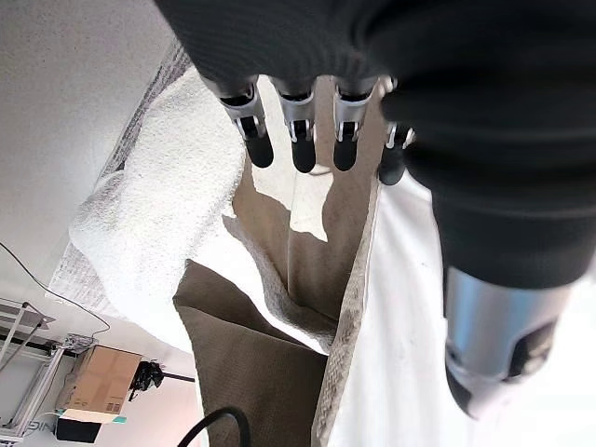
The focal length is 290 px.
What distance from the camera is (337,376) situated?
0.15 metres

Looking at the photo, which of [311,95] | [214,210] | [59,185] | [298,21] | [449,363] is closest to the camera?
[298,21]

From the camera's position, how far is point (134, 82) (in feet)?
2.23

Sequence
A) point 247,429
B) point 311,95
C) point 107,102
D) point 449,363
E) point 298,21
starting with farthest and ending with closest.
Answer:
point 107,102 → point 247,429 → point 311,95 → point 449,363 → point 298,21

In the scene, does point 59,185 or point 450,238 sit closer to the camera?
point 450,238

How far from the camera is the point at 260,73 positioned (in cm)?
8.1

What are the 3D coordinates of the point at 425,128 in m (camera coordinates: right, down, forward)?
(0.025, -0.023, 0.060)

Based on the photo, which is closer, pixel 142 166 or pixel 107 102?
pixel 142 166

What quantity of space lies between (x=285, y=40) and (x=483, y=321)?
0.08 meters

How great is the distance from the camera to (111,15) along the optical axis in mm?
575

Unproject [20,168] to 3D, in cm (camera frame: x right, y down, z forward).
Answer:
(-85.7, -21.8, 87.6)

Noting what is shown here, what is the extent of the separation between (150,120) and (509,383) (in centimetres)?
58.5

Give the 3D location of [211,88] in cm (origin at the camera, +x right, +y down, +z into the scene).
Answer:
(-3.1, -5.1, 9.9)

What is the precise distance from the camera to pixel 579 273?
6.1 centimetres

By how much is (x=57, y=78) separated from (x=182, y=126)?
17.83 inches

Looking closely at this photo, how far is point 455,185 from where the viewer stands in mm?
60

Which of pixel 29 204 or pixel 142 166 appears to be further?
pixel 29 204

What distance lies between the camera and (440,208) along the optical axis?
0.223ft

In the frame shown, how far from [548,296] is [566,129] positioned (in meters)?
0.04

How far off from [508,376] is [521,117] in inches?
2.67

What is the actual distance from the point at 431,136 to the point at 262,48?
4.5 centimetres

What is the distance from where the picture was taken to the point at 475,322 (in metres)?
0.08

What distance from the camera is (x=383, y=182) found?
200 mm
